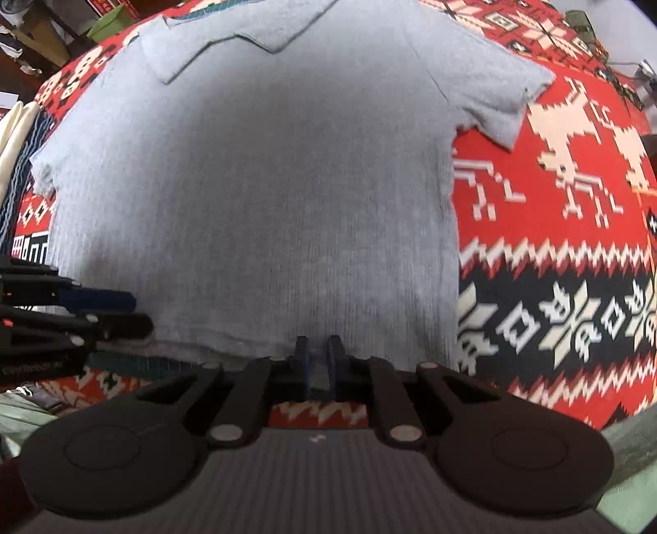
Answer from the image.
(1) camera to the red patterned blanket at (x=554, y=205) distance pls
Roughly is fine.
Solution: Around 7 inches
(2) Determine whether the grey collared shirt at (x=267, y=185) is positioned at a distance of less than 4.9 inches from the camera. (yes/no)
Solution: No
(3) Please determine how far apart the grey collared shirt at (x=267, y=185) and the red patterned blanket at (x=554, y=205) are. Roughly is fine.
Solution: Around 8 inches
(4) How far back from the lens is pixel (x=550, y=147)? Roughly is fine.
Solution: Around 7 inches
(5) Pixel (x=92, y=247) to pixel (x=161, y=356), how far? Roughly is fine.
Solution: Around 5 inches
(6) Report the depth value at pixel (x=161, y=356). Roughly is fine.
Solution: Around 8 inches
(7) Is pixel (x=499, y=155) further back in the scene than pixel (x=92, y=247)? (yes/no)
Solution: No
